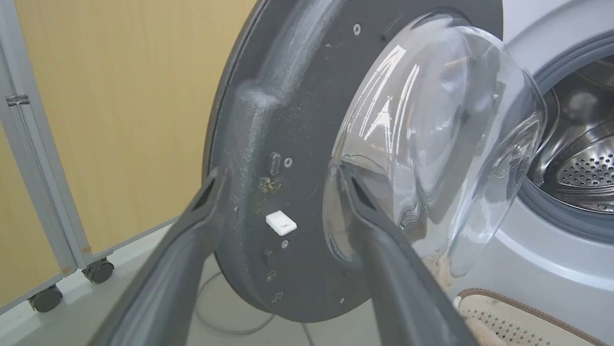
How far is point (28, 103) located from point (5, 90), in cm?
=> Straight line: 3.7 centimetres.
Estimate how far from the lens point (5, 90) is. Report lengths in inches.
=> About 15.7 inches.
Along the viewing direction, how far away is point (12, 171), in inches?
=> The camera is 17.6 inches from point (12, 171).
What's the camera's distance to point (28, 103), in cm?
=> About 43.0 centimetres from the camera.
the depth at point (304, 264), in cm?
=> Roughly 26.6 centimetres.
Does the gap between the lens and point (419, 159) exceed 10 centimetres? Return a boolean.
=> True
